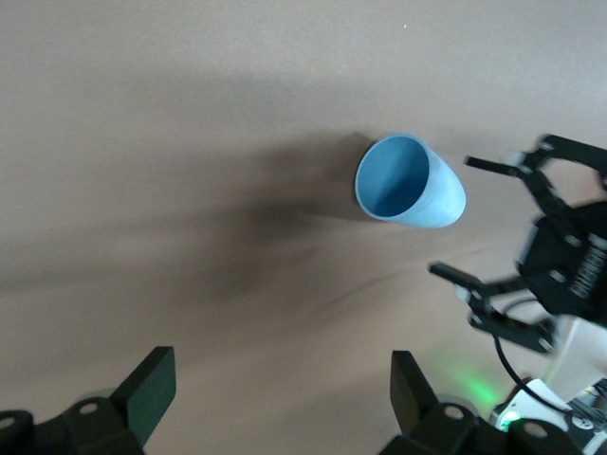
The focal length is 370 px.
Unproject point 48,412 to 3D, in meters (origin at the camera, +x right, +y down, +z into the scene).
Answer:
(-0.201, 0.142, 0.285)

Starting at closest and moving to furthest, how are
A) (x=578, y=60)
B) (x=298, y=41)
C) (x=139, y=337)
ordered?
1. (x=298, y=41)
2. (x=139, y=337)
3. (x=578, y=60)

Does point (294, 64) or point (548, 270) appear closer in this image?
point (548, 270)

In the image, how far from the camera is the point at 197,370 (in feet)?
1.130

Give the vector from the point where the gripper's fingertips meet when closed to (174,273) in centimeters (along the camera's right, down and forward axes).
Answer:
(-9.6, -2.8, 13.3)

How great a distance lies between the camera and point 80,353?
11.05 inches

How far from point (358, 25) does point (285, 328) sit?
0.953ft

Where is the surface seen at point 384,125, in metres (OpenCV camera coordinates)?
(0.075, -0.102, 0.352)

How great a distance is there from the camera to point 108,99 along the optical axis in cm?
23.1

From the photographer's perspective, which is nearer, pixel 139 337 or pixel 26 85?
pixel 26 85

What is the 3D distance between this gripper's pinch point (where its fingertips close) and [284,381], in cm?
27.0

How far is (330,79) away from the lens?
305mm

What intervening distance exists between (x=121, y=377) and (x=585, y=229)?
0.361 metres

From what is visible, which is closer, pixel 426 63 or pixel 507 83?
pixel 426 63

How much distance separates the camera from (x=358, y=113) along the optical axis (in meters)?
0.332

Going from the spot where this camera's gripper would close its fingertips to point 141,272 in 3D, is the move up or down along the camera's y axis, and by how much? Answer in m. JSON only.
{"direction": "up", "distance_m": 0.031}

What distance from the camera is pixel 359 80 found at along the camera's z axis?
31.9 centimetres

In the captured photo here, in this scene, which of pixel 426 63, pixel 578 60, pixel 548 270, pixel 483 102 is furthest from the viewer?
pixel 578 60

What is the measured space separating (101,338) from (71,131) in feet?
0.521

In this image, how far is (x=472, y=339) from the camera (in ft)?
2.020

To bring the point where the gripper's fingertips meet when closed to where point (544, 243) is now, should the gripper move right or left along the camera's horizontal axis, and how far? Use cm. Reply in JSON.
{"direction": "right", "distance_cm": 17.1}

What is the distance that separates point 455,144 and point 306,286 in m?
0.232

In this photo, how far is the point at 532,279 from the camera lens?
0.254 meters

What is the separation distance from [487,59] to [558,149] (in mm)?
206

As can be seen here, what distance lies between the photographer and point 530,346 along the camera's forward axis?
0.270m

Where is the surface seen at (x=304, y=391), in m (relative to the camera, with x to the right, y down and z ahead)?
(-0.002, 0.192, 0.438)

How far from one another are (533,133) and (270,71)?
0.389 meters
